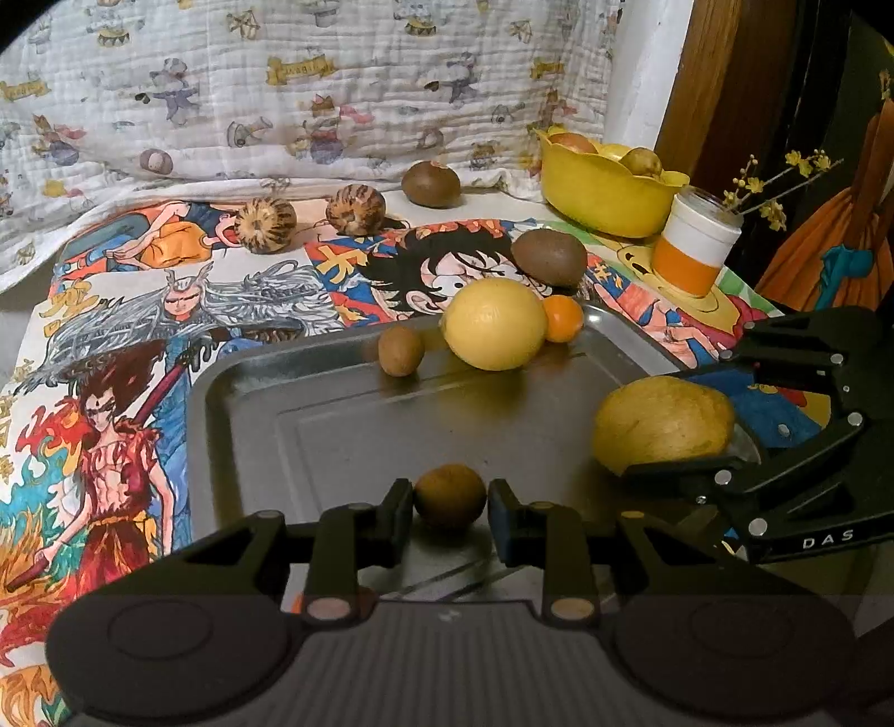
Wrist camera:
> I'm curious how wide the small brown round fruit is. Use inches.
The real width of the small brown round fruit is roughly 1.0in.
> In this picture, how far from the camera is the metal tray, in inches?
Looking through the camera, the metal tray is about 7.4in away.
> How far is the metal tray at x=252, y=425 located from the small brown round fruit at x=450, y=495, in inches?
The straight-line distance between the metal tray and the small brown round fruit is 4.3in.
